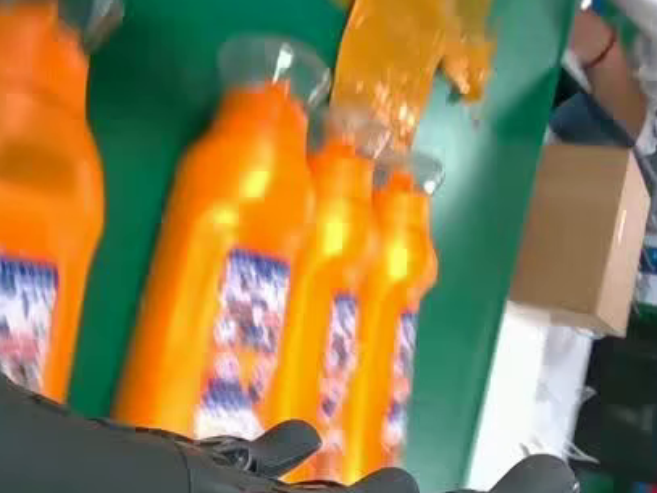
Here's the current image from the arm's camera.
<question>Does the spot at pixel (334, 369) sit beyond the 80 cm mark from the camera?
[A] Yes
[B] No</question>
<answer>[B] No</answer>
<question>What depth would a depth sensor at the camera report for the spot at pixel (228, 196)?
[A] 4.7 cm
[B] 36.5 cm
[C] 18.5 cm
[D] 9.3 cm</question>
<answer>[B] 36.5 cm</answer>
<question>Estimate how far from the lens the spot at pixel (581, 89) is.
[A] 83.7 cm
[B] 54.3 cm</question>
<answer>[A] 83.7 cm</answer>
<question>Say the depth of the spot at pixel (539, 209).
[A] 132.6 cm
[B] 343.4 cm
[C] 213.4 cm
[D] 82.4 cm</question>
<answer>[D] 82.4 cm</answer>
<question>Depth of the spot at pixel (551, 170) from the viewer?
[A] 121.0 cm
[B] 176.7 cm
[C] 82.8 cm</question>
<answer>[C] 82.8 cm</answer>
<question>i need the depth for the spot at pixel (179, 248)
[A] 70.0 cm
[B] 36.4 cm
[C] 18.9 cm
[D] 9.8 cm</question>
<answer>[B] 36.4 cm</answer>
